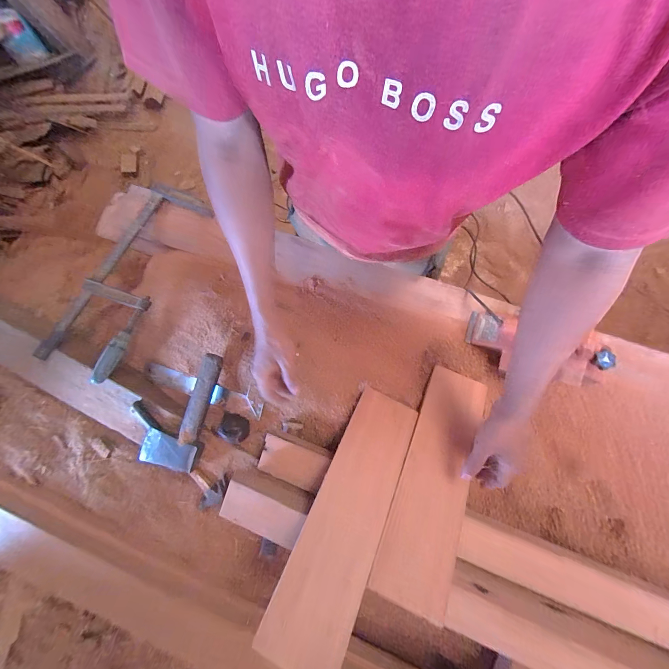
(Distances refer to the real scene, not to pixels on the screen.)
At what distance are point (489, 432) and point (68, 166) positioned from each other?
2634 mm

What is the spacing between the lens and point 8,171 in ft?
5.738

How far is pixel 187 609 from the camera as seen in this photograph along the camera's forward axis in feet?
2.044

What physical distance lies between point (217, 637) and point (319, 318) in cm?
70.0

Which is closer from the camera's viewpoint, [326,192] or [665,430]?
[326,192]

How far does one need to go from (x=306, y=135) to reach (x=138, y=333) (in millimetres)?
619

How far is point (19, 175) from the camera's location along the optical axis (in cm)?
172.8

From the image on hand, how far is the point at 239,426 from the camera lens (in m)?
0.611

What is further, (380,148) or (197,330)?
(197,330)

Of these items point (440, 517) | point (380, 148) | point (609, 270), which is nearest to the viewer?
point (380, 148)

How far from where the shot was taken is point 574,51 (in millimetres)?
151

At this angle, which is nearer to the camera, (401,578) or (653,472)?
(401,578)

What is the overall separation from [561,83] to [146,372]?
2.553ft

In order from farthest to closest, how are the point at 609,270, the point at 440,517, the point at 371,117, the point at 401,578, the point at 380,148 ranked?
the point at 440,517
the point at 401,578
the point at 609,270
the point at 380,148
the point at 371,117

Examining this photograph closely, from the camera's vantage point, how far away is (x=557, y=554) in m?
0.566

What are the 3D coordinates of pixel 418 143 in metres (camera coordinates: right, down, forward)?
(0.061, -0.139, 0.214)

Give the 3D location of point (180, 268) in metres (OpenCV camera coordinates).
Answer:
(-0.383, -0.164, 0.731)

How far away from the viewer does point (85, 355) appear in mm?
742

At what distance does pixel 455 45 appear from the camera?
0.150 metres

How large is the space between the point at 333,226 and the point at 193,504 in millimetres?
655

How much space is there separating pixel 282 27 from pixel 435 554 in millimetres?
603

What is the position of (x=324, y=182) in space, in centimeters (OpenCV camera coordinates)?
(-1.2, -16.7, 32.2)

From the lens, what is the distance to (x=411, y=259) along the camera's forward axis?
1.902ft
